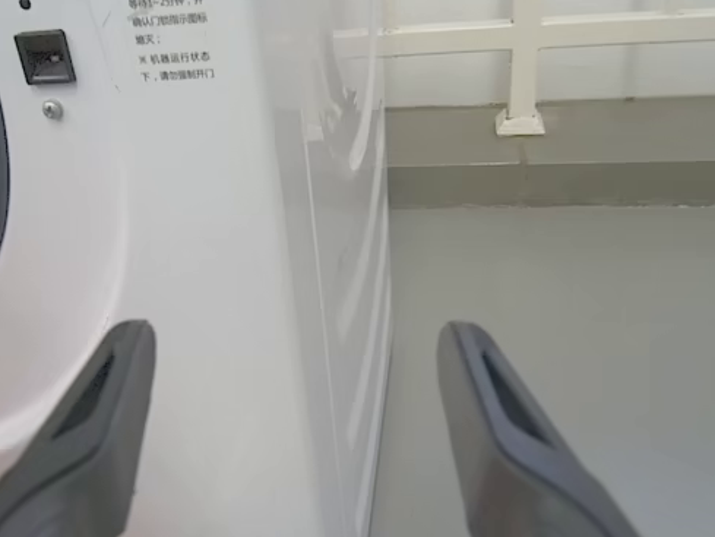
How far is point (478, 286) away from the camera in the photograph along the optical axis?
2.971 feet

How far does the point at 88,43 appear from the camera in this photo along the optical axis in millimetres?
267

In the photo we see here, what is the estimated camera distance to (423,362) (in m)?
0.778

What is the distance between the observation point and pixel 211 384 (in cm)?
33.4

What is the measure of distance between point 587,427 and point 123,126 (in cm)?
56.9

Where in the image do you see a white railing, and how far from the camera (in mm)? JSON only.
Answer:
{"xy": [654, 21], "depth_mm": 990}

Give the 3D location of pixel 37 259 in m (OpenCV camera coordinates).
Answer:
(-0.156, -0.004, 0.332)

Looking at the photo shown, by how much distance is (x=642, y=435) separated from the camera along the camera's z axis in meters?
0.695

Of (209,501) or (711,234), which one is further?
(711,234)

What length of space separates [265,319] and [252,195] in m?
0.060

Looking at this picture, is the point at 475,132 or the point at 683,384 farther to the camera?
the point at 475,132

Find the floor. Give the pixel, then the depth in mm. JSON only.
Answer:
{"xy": [442, 286], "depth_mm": 907}

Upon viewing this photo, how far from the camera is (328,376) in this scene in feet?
1.234

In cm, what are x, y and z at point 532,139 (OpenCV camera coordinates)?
(25.2, -19.0, 108.5)

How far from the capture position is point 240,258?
29.4cm

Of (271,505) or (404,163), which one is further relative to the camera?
(404,163)

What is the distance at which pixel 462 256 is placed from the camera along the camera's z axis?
0.955m

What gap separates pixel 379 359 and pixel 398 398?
0.107m

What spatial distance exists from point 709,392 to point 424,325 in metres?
0.284
